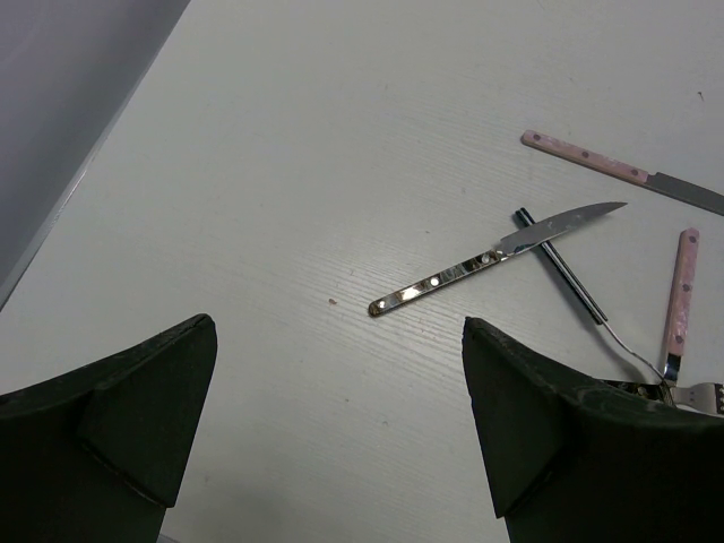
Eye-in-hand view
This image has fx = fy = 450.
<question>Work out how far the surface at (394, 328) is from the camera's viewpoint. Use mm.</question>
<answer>361 millimeters.</answer>
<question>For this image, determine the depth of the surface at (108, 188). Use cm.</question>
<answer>39.0 centimeters.</answer>
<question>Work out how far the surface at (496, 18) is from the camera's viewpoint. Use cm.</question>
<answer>44.0 centimeters.</answer>
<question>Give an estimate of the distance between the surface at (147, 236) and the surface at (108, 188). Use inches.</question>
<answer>2.4 inches.</answer>
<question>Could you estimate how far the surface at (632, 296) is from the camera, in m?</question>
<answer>0.370 meters.</answer>
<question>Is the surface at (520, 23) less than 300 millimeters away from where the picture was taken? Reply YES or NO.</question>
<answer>NO.</answer>
